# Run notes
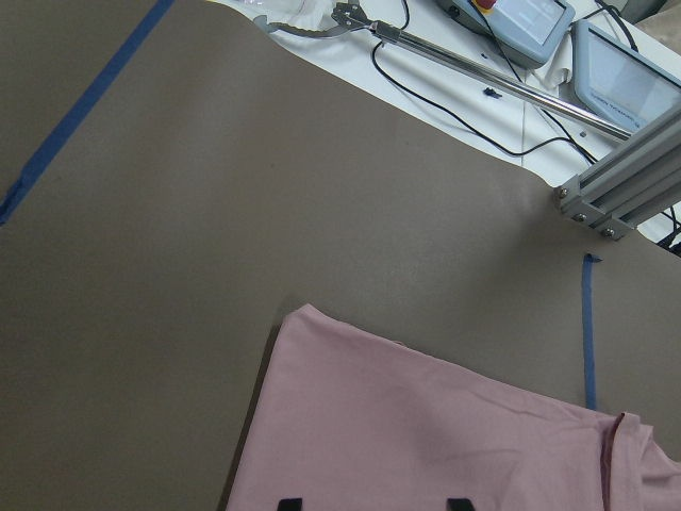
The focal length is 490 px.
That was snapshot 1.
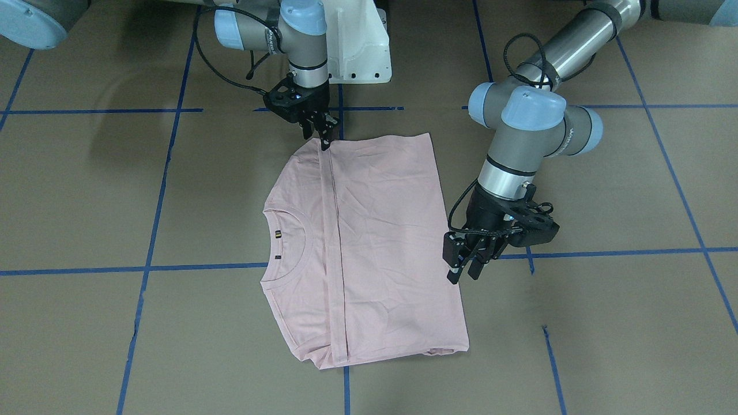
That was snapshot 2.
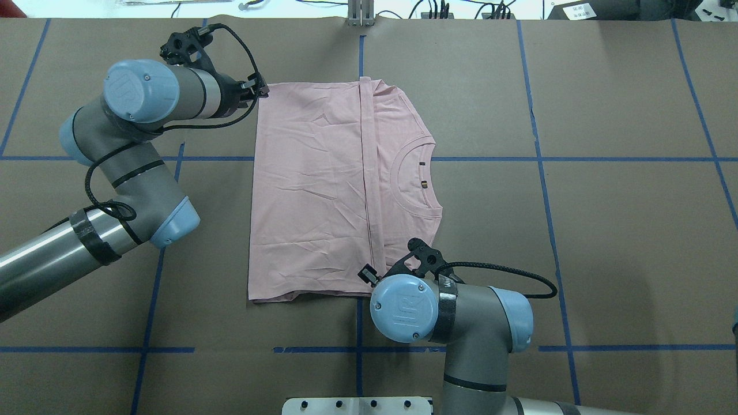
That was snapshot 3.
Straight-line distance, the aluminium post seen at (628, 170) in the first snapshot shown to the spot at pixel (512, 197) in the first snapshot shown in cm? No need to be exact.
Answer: roughly 9 cm
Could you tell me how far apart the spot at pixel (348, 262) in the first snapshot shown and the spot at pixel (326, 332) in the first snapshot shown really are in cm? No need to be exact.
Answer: roughly 5 cm
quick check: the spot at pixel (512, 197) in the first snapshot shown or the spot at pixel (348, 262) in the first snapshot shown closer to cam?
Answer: the spot at pixel (348, 262) in the first snapshot shown
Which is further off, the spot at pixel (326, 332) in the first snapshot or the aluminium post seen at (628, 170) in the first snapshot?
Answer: the aluminium post seen at (628, 170) in the first snapshot
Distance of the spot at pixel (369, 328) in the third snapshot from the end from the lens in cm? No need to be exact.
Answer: roughly 32 cm
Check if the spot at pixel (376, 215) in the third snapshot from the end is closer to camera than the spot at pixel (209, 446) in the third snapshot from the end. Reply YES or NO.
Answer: NO
